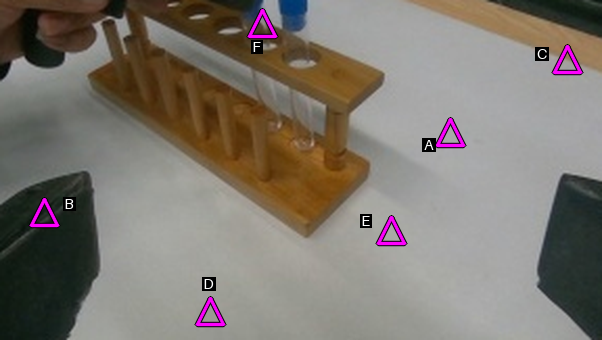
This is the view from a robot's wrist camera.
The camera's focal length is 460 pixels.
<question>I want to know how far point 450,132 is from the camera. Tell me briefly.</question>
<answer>Depth: 34.7 centimeters.</answer>
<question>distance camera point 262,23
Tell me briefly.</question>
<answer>Looks like 26.9 centimeters.</answer>
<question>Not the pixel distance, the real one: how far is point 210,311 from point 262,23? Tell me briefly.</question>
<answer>About 16.8 centimeters.</answer>
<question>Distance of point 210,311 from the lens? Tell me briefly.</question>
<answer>About 24.5 centimeters from the camera.</answer>
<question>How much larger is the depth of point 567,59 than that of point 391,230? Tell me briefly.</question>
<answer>Around 16.3 centimeters deeper.</answer>
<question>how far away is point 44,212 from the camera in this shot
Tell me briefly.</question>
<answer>Depth: 6.8 centimeters.</answer>
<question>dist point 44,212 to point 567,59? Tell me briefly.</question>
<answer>approx 49.4 centimeters</answer>
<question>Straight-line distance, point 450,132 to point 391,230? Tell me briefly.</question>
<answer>10.6 centimeters or so.</answer>
